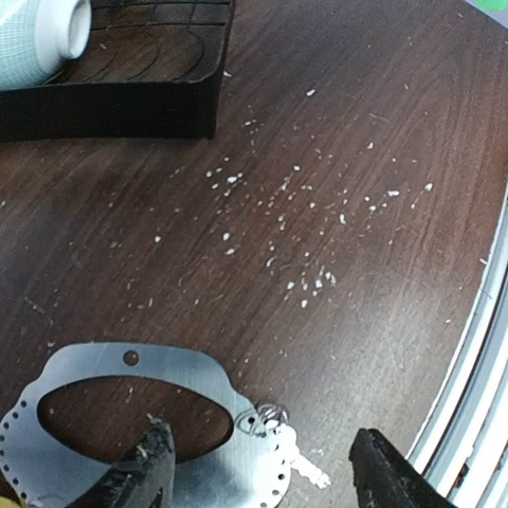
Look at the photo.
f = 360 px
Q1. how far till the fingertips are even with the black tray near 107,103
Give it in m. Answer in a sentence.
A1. The forward distance from the fingertips along the tool axis to the black tray near 107,103 is 0.130 m.

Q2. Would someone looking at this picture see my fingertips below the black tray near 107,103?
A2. Yes.

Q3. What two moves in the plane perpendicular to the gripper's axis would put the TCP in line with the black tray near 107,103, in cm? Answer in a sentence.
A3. The sideways and vertical offset from the gripper's axis to the black tray near 107,103 is 8.8 cm to the left and 9.6 cm up.

